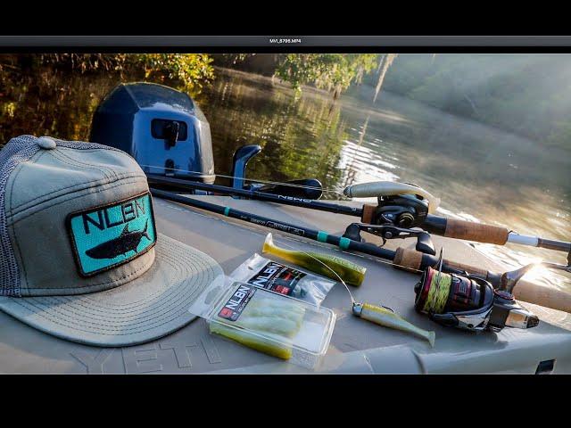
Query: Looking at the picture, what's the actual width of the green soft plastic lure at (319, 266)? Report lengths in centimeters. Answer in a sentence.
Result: From the image, the width of the green soft plastic lure at (319, 266) is estimated at 2.5 cm.
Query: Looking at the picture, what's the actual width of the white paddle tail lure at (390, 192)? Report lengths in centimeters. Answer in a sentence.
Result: From the image, the width of the white paddle tail lure at (390, 192) is estimated at 2.1 cm.
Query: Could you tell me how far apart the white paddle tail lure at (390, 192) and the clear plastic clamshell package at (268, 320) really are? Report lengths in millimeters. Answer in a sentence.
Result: The white paddle tail lure at (390, 192) and the clear plastic clamshell package at (268, 320) sit about 337 mm from each other.
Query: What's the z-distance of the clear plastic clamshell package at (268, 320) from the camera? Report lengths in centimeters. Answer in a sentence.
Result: The clear plastic clamshell package at (268, 320) appears at a camera distance of 48.4 cm.
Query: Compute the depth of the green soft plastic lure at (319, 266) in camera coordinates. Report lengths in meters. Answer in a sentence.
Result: The green soft plastic lure at (319, 266) lies at roughly 0.626 m from the camera.
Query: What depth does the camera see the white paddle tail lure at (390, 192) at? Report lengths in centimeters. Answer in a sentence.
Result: Measured from the camera, the white paddle tail lure at (390, 192) is 74.6 cm away.
